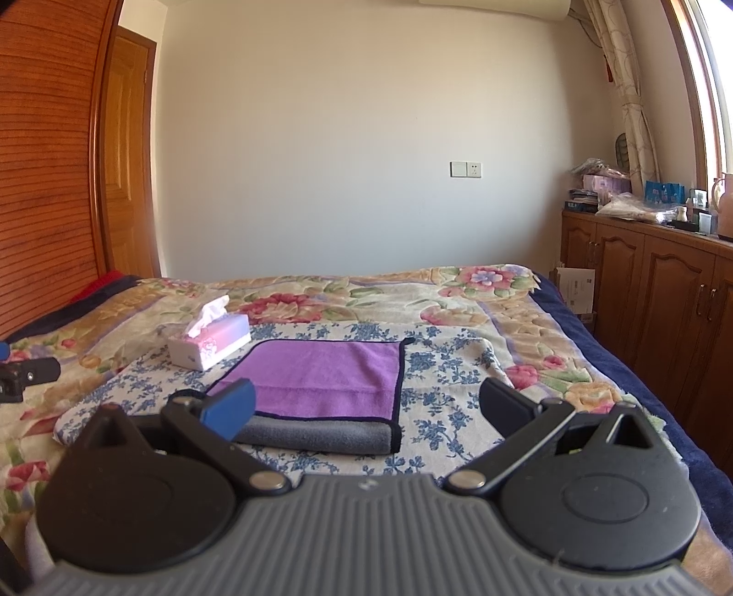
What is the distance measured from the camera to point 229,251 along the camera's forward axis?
6.159 ft

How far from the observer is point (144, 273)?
5.679 ft

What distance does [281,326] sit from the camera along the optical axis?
0.706 m

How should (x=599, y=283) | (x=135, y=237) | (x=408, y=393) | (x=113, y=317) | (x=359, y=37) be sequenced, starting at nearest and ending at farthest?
1. (x=408, y=393)
2. (x=113, y=317)
3. (x=599, y=283)
4. (x=359, y=37)
5. (x=135, y=237)

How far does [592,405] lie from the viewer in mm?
410

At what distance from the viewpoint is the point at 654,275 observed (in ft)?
2.914

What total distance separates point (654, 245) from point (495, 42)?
1.369 metres

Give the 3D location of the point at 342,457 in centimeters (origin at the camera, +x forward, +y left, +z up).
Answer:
(32.7, 2.8, -16.3)

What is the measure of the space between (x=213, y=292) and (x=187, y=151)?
1.233m

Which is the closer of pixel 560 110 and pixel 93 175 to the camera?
pixel 93 175

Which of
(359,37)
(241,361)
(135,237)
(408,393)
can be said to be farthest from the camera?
(135,237)

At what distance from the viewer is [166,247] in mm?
1901

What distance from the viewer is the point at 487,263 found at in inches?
69.57

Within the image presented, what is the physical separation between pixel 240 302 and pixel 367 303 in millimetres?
375

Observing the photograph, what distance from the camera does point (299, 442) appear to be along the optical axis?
1.088 ft

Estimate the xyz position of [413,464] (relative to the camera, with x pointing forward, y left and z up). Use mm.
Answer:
(313, -45, -165)

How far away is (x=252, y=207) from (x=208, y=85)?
84.6 cm

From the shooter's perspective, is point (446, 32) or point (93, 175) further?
point (446, 32)

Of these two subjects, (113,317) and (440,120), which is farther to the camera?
(440,120)

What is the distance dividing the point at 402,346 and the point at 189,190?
1810 mm

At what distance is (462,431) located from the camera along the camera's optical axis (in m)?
0.359

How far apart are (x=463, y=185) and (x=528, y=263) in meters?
0.561

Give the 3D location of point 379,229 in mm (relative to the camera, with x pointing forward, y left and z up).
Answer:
(1772, -56, 374)
